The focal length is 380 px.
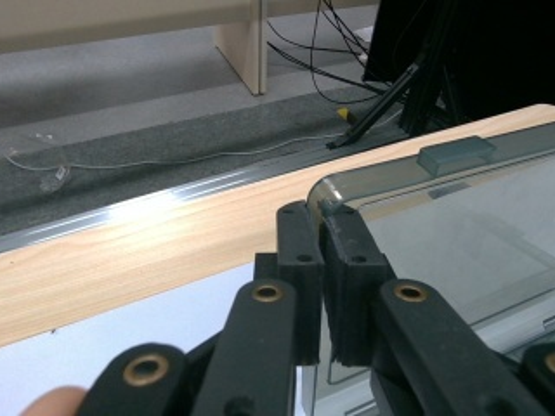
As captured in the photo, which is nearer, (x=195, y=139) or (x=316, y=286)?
(x=316, y=286)

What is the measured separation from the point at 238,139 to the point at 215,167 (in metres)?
0.18

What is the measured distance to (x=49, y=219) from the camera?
1171 millimetres

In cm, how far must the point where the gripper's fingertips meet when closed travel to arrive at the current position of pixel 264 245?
21.0

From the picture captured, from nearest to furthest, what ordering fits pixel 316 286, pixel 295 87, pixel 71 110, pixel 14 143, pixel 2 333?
1. pixel 316 286
2. pixel 2 333
3. pixel 14 143
4. pixel 71 110
5. pixel 295 87

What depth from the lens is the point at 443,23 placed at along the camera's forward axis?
3.811ft

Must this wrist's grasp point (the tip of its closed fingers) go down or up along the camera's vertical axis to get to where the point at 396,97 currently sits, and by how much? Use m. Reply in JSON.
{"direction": "up", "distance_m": 0.411}

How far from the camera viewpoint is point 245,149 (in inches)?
57.25

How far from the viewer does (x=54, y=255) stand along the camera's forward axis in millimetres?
306

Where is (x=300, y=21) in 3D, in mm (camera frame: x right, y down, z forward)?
(142, -1132, 2276)

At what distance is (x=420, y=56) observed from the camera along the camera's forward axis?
129.3 centimetres

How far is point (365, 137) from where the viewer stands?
1495 millimetres

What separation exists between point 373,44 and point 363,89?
0.38 metres

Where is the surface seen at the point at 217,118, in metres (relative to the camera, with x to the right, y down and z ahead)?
(-0.251, -0.375, 1.587)

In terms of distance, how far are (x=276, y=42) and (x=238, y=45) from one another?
43.7 cm

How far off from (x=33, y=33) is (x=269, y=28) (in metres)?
1.31

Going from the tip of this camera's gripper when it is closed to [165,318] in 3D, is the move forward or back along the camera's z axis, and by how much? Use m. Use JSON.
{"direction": "forward", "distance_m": 0.136}

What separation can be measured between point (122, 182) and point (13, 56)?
1185 mm

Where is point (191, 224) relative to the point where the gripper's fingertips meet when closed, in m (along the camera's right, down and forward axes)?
(-0.087, 0.007, 0.220)

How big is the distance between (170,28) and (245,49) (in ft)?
1.20

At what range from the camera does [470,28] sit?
1.15 meters

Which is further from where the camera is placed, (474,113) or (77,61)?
(77,61)

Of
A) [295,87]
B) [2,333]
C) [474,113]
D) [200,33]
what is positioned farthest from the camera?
[200,33]

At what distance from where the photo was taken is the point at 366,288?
7.9 centimetres

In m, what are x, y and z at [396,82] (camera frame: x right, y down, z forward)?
(0.431, -0.457, 1.357)

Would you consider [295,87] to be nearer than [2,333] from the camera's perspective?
No

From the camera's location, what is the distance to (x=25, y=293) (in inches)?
11.09
